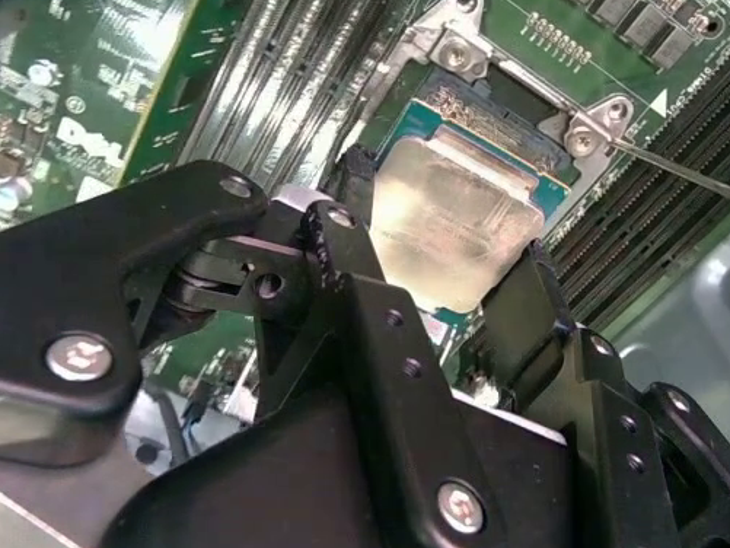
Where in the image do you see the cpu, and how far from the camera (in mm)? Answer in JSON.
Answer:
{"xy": [449, 213], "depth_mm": 139}

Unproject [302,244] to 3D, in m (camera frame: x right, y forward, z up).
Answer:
(-0.012, 0.111, 0.006)

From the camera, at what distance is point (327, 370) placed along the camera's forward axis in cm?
9.2

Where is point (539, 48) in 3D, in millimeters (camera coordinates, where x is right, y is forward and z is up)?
(49, 158, 64)

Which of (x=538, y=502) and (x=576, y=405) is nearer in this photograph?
(x=538, y=502)

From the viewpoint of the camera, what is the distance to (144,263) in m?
0.081

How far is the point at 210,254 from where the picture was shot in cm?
10.0

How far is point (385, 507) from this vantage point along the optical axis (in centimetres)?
6.3

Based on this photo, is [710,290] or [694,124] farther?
[710,290]

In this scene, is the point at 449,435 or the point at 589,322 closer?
the point at 449,435

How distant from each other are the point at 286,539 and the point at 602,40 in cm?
15.3

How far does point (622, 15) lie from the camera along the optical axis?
0.489ft

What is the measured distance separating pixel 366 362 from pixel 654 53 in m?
0.133

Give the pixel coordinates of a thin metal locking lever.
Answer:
[711, 182]

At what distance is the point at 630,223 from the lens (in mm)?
183

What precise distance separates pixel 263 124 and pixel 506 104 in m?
0.073

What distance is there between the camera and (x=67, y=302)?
0.222 ft

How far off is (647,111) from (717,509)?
11.8 centimetres

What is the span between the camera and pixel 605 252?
0.628 feet
